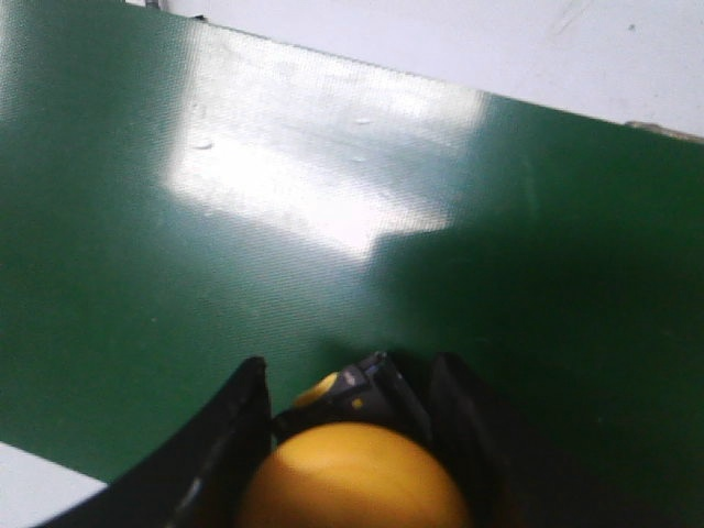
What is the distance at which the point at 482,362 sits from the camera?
15.6 cm

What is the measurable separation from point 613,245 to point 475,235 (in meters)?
0.04

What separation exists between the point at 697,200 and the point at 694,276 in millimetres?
20

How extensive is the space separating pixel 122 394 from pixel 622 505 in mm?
151

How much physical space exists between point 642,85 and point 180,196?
18.1cm

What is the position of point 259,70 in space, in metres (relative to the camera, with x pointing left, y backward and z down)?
(0.027, -0.166, -0.055)

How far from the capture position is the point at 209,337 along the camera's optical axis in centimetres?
16.9

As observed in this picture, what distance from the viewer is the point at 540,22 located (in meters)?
0.22

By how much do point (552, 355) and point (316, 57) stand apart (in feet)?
0.36

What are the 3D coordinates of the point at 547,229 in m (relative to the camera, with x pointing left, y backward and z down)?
(-0.056, -0.153, -0.006)

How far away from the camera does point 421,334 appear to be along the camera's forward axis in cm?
15.9

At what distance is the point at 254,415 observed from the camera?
9.4 cm

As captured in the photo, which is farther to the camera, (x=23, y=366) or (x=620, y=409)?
(x=23, y=366)

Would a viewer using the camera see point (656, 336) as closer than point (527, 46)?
Yes

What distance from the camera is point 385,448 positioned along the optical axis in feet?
0.29

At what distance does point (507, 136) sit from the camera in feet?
0.51

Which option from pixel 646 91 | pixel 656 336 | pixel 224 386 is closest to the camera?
pixel 224 386

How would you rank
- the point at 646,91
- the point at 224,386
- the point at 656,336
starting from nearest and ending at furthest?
the point at 224,386 < the point at 656,336 < the point at 646,91

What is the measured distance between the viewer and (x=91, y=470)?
175mm

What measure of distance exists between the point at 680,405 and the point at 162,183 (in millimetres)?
163

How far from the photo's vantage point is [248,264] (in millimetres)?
167

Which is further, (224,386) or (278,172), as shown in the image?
(278,172)

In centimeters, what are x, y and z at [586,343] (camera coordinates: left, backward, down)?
(-6.6, -15.2, 2.6)
